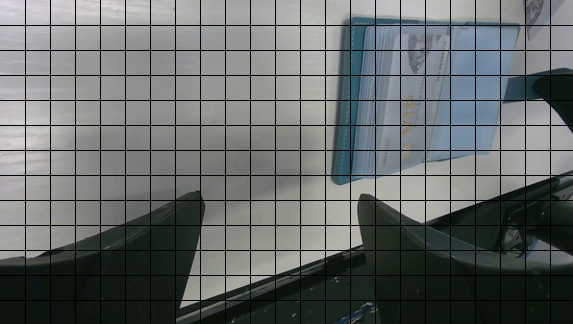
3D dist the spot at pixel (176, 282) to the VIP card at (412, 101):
168 mm
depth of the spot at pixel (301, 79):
162 mm
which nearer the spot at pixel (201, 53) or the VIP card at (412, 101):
the spot at pixel (201, 53)
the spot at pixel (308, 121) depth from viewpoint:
175 mm
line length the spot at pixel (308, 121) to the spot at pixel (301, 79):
25 mm
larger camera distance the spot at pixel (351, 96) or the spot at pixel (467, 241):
the spot at pixel (467, 241)
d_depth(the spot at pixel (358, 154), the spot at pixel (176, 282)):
74 mm
